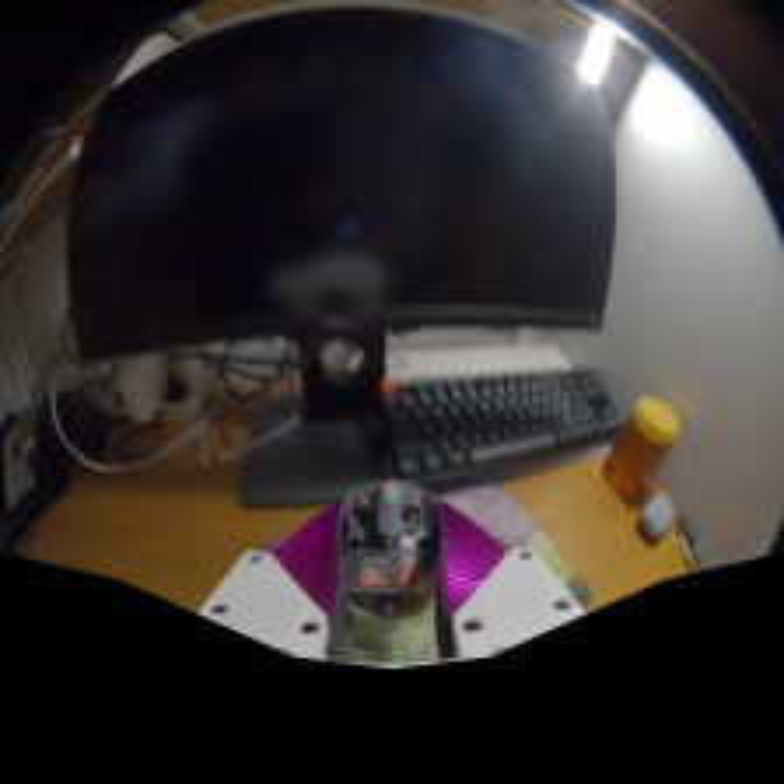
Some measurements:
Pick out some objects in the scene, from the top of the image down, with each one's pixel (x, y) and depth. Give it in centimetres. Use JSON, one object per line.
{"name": "black keyboard", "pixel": [449, 428], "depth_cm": 32.3}
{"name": "white cable", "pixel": [285, 428], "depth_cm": 37.4}

